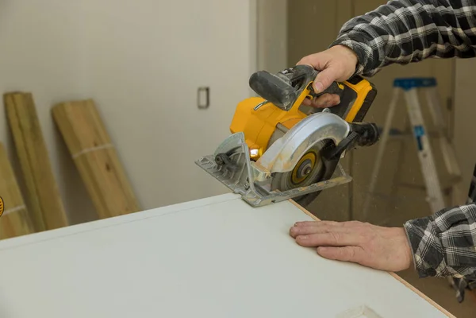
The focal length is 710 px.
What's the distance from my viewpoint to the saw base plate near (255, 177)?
1225 millimeters
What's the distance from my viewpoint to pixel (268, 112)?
1303 millimeters
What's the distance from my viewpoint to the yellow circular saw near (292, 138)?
1196 millimeters
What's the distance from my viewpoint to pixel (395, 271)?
1112 millimeters
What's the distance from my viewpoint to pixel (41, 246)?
1049 millimeters
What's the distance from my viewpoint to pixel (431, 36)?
1417 millimeters
